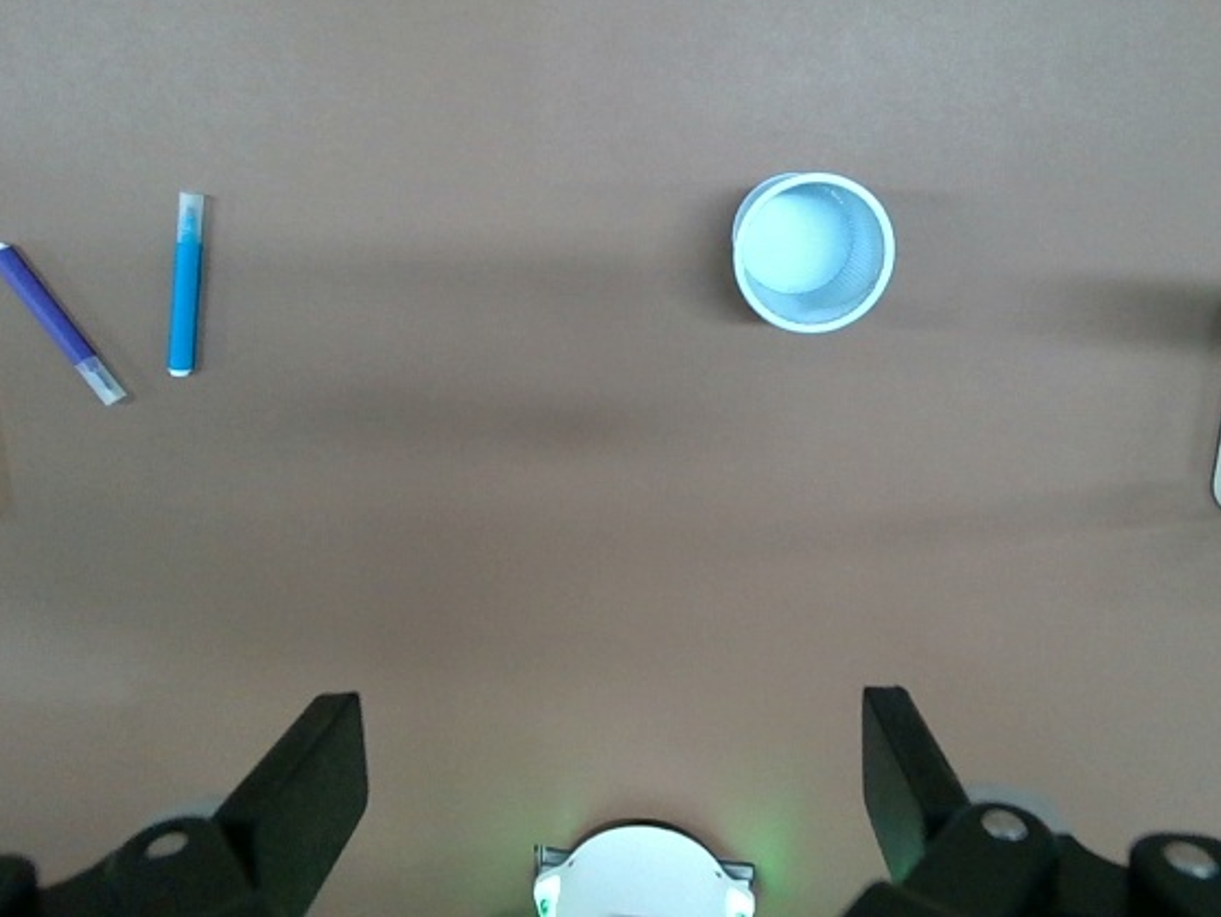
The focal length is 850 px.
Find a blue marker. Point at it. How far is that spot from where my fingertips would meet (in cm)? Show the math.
Where the fingertips would meet: at (614, 703), depth ≈ 16.4 cm
Blue marker: at (191, 204), depth ≈ 57.6 cm
Ahead = object depth - fingertip depth = 57.6 - 16.4 = 41.2 cm
Right of the fingertips ≈ -31.7 cm
Down from the fingertips ≈ -19.0 cm
Straight-line distance = sqrt(ahead^2 + right^2 + down^2) = sqrt(41.2^2 + (-31.7)^2 + (-19.0)^2) = 55.3 cm
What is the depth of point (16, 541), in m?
0.66
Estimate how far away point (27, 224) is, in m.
0.59
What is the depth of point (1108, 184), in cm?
54.4
